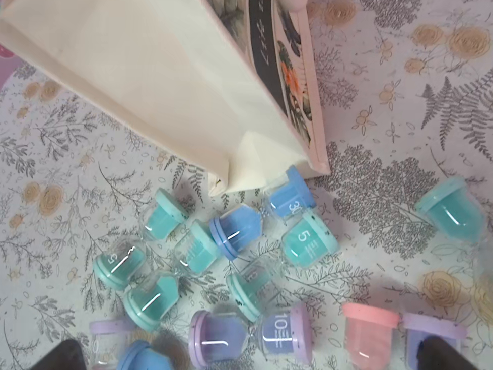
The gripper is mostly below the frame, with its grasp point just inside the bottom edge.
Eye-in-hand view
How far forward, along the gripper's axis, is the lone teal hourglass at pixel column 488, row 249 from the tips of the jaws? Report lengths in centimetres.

16.3 cm

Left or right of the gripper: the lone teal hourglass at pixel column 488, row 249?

right

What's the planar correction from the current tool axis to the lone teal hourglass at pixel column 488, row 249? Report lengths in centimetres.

right: 19.8 cm and down: 9.5 cm

